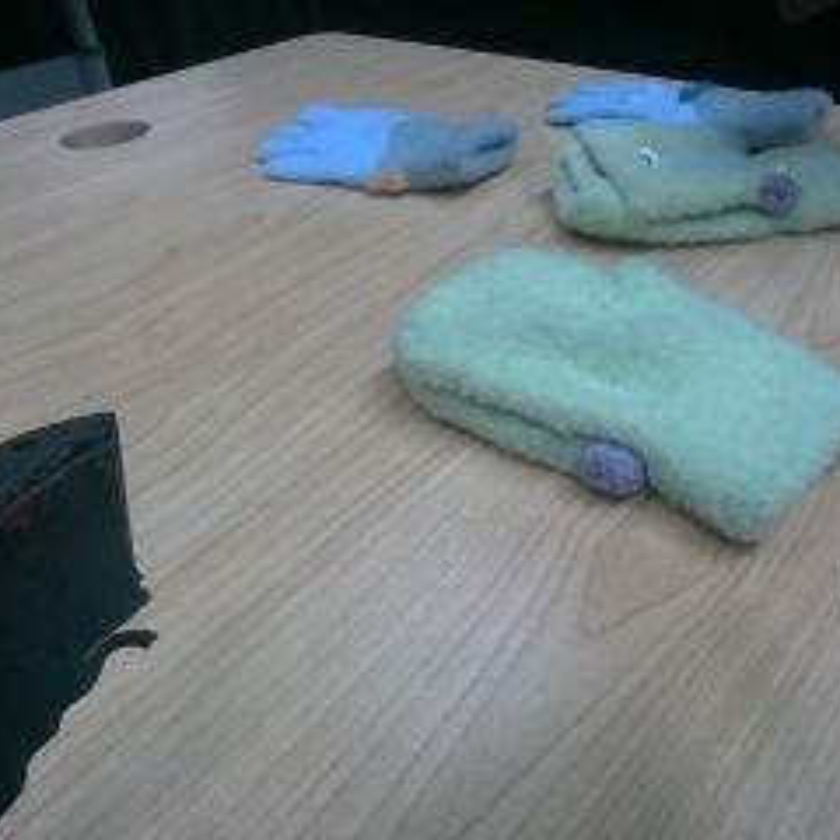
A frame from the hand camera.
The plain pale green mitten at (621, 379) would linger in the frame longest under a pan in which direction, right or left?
Right.

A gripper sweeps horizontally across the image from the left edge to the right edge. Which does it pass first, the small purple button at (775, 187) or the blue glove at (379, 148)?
The blue glove.

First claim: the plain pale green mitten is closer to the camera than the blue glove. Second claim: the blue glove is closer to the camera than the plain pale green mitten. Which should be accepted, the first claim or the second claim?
The first claim.

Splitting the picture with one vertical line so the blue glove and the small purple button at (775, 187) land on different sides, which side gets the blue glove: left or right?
Left.

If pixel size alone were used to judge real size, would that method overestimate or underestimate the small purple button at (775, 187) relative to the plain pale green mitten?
Underestimate.

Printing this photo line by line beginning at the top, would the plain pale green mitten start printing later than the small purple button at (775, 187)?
Yes.

